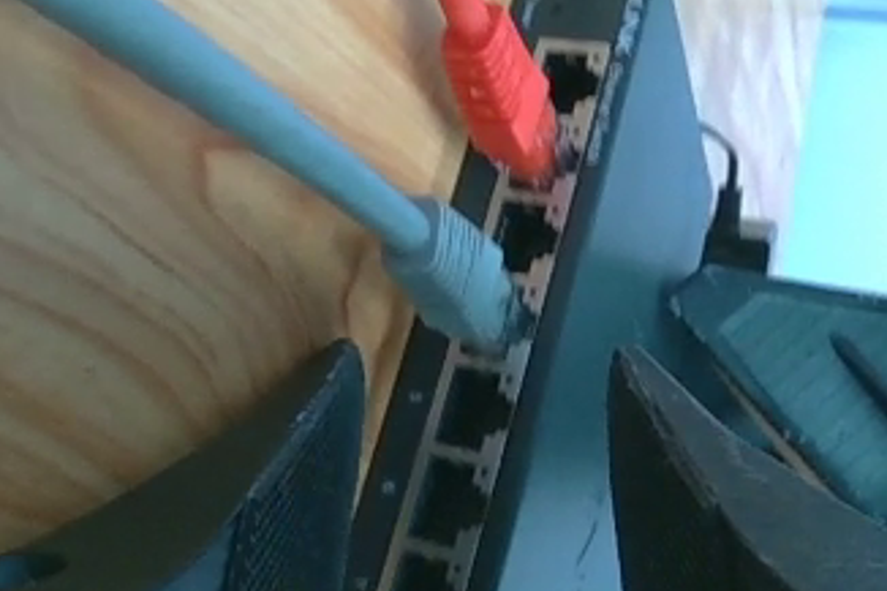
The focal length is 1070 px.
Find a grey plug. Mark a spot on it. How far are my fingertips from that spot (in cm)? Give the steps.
Where the fingertips would meet: pixel (478, 382), depth ~ 14.9 cm
Grey plug: pixel (461, 268), depth ~ 14.5 cm
Ahead = object depth - fingertip depth = 14.5 - 14.9 = -0.4 cm
Right of the fingertips ~ -0.2 cm
Down from the fingertips ~ -1.6 cm
Distance = sqrt(ahead**2 + right**2 + down**2) = sqrt((-0.4)**2 + (-0.2)**2 + (-1.6)**2) = 1.7 cm
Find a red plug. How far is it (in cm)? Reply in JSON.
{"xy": [496, 88], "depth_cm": 15.4}
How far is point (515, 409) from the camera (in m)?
0.161
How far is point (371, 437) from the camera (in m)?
0.164
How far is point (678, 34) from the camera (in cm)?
20.8
